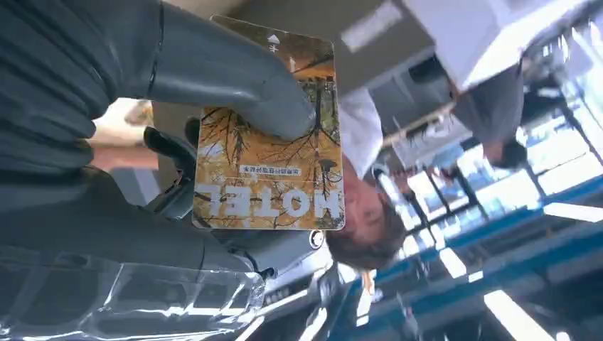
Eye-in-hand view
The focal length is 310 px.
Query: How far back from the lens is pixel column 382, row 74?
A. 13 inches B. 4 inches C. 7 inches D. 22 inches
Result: A
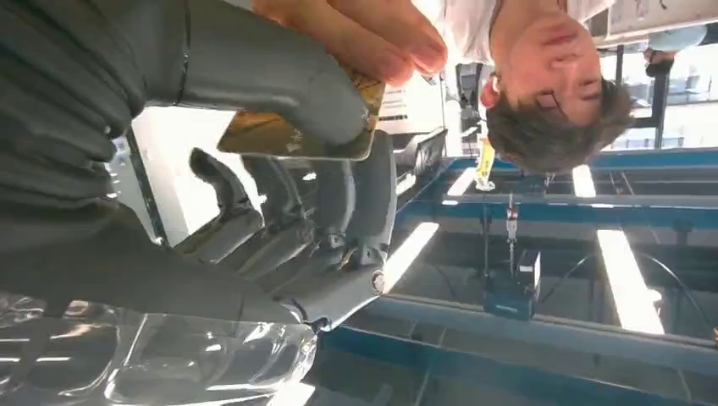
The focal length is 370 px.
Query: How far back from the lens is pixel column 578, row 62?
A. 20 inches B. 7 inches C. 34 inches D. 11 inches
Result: A
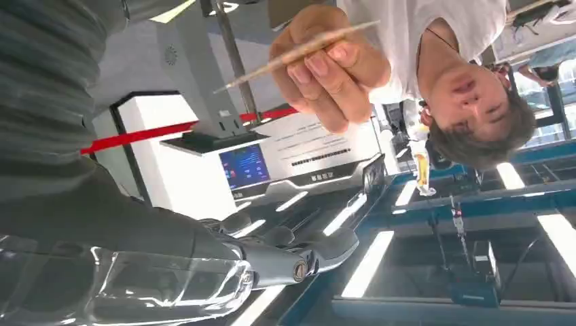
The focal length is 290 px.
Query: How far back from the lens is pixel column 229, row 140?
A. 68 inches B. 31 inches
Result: A
